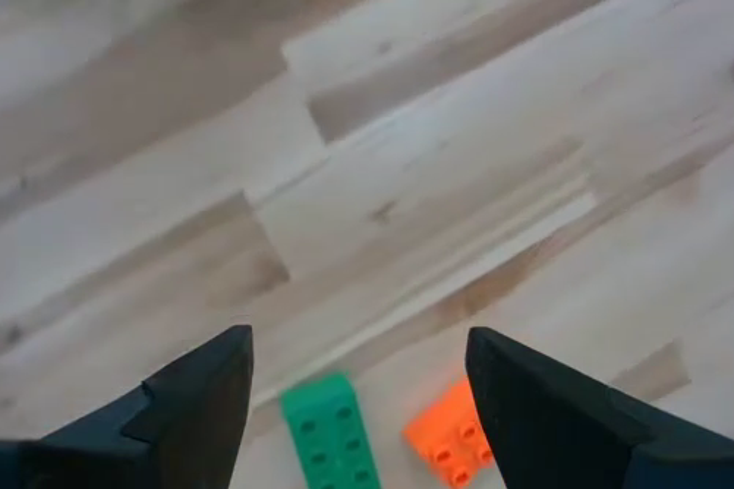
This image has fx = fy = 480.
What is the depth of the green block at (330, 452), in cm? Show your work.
Actual size ≈ 3.1 cm
Endpoints: (301, 462), (366, 440)
Size in the image = √((366 - 301)² + (462 - 440)²) = 69 px
Depth = focal length × actual size / size in the image = 480 × 3.1 / 69 = 21.6 cm
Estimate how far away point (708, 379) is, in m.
0.284
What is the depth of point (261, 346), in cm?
22.3
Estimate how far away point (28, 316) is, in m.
0.198
